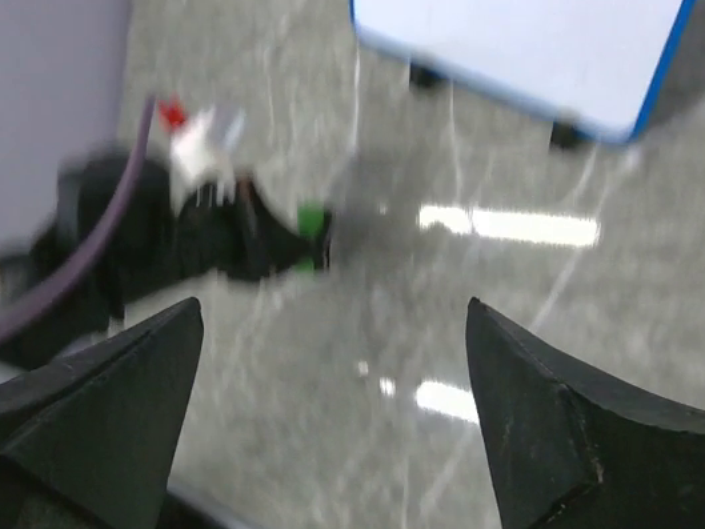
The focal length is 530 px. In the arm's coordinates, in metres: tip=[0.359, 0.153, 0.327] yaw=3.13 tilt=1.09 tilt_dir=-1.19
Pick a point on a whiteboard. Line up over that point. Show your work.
Whiteboard: pixel (557, 21)
Where the gripper would land: (590, 297)
Error right in the picture: about 0.001 m
Error up in the picture: about 0.194 m
Picture right, in the arm's axes = (cos(yaw), sin(yaw)) = (cos(3.13), sin(3.13)) = (-1.000, 0.012)
Picture up, in the arm's axes = (-sin(yaw), cos(yaw)) = (-0.012, -1.000)
Move = error right * picture right + error up * picture up = 0.001 * (-1.000, 0.012) + 0.194 * (-0.012, -1.000) = (-0.003, -0.194) m
New position = tip + move = (0.359, 0.153) + (-0.003, -0.194) = (0.356, -0.041) m
Length of the move = sqrt((-0.003)^2 + (-0.194)^2) = 0.194 m
Lined up to begin with (within 0.02 m)? 0.194 >= 0.02, so no
